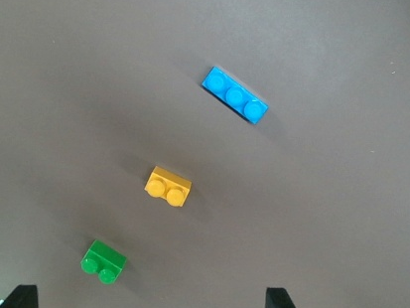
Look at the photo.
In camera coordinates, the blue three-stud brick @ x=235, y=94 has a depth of 52.7 cm.
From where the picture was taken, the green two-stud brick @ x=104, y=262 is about 60.3 cm away.
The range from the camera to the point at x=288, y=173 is 60.3 cm.
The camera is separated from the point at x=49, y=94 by 58.4 cm.
